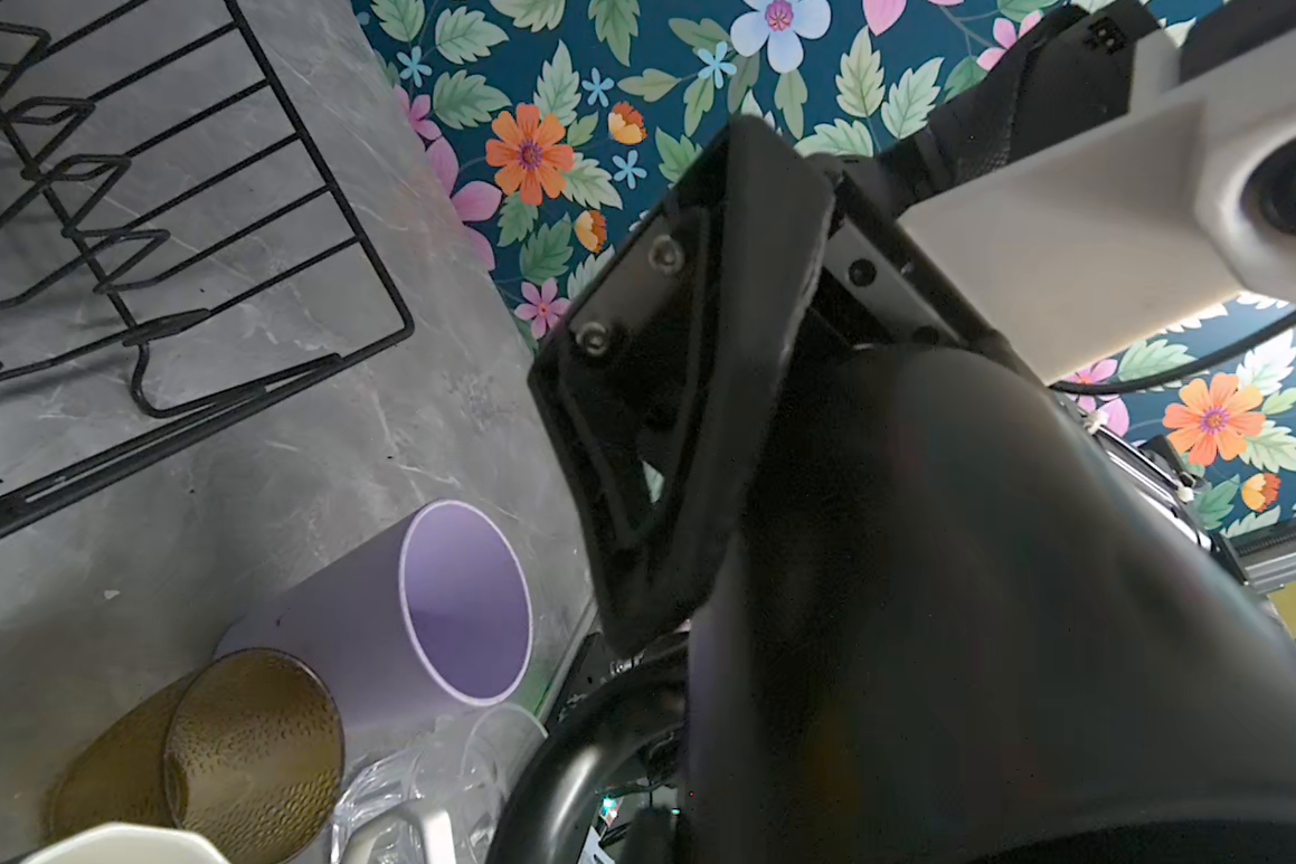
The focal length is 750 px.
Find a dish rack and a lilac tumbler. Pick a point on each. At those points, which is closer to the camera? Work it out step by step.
Dish rack: pixel (47, 243), depth ≈ 34.7 cm
Lilac tumbler: pixel (405, 620), depth ≈ 29.4 cm
Depths: 29.4 < 34.7
Closer to the camera: lilac tumbler
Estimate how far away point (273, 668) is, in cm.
29.4
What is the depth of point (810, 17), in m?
0.666
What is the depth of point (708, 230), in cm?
12.3
